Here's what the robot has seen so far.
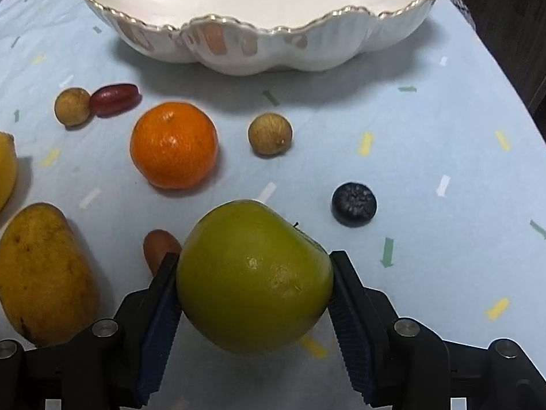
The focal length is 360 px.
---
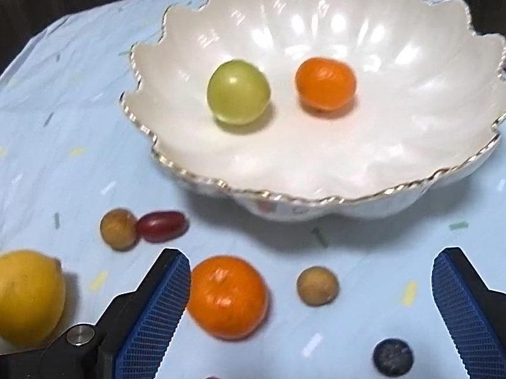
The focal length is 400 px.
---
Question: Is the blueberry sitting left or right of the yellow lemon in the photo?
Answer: right

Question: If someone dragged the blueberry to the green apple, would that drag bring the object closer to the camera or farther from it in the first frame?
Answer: closer

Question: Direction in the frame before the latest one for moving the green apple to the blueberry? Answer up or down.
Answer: up

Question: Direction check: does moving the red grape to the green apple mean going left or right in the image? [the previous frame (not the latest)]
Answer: right

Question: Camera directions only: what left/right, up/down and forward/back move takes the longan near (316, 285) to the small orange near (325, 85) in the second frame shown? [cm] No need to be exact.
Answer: 1 centimeter right, 12 centimeters up, 8 centimeters forward

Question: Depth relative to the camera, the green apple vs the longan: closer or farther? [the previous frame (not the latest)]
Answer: closer

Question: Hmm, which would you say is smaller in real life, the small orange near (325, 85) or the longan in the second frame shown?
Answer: the longan

